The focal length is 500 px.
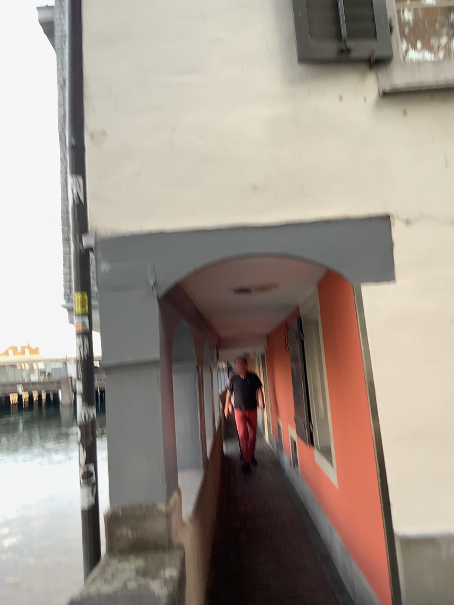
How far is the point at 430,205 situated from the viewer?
109 inches

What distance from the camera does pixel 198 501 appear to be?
144 inches

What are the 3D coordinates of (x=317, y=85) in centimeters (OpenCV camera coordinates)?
(51, -123, 287)

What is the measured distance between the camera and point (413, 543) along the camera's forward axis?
2.52 metres

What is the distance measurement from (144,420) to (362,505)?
1.42m

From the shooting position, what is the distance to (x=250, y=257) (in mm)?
2830

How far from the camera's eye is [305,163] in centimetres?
283

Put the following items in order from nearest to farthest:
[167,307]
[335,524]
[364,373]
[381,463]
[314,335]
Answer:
[381,463] < [364,373] < [167,307] < [335,524] < [314,335]

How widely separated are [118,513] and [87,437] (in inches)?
16.9

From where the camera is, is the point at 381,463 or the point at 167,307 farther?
the point at 167,307

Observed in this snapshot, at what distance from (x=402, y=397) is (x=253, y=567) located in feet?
7.17

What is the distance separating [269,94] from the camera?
288 centimetres

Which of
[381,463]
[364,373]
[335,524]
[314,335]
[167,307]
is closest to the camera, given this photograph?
[381,463]

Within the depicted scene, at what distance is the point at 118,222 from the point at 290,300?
2.36 m

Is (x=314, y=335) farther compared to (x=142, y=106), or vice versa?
(x=314, y=335)

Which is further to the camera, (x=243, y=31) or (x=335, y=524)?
(x=335, y=524)

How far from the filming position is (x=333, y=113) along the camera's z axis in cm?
285

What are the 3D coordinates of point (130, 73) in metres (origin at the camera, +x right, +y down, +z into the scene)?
(-0.57, -1.32, 2.92)

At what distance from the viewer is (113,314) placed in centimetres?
276

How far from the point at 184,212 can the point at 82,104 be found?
882 mm

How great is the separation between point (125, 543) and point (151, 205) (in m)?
1.77

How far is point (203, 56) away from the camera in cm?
292

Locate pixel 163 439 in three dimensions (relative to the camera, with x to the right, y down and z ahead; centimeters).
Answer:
(-35, 75, 271)
